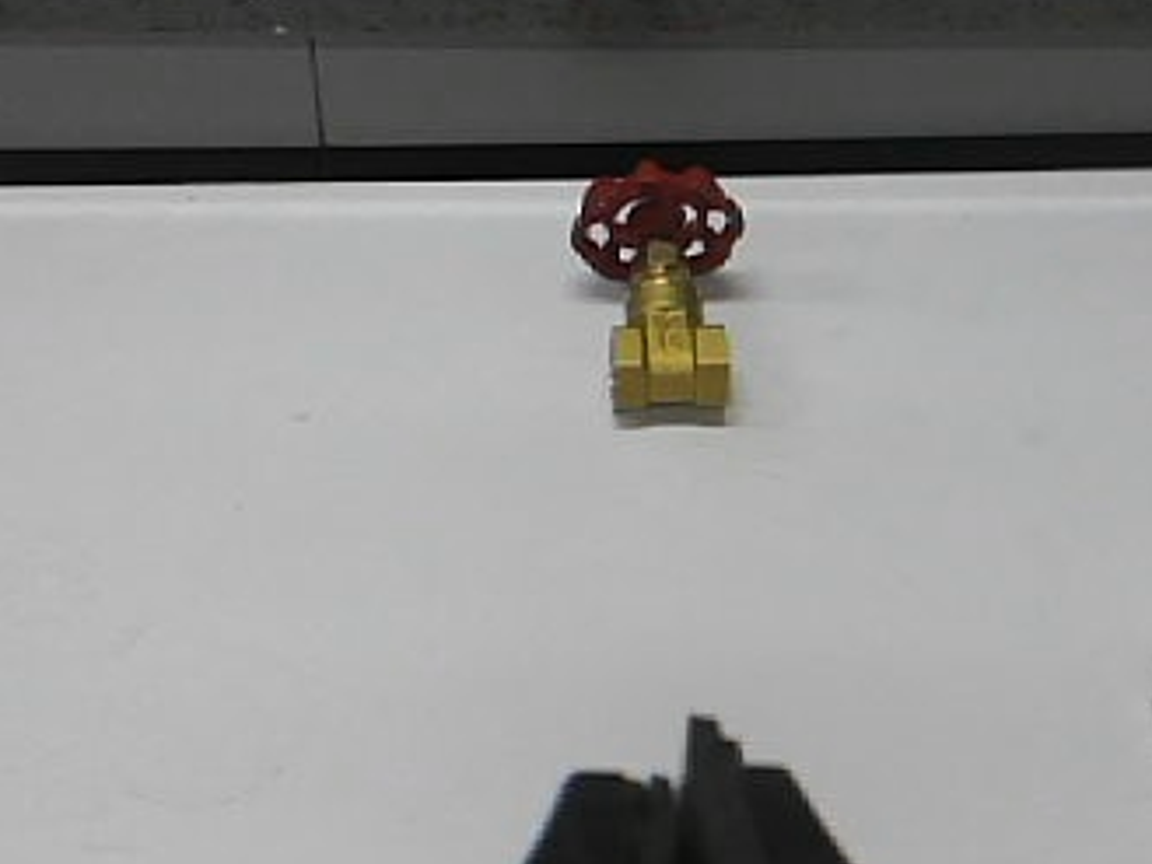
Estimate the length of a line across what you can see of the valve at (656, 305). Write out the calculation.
Physical size ≈ 7.2 cm
Edges: (656, 166), (656, 404)
Size in the image = 404 - 166 = 238 px
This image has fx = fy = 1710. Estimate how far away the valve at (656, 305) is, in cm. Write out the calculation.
Distance = focal length * physical size / size in the image = 1710 * 7.2 / 238 = 51.7 cm
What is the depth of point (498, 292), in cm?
53.8
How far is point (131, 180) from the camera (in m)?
0.595
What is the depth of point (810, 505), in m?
0.475
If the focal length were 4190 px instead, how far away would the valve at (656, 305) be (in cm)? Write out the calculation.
Distance = focal length * physical size / size in the image = 4190 * 7.2 / 238 = 126.8 cm
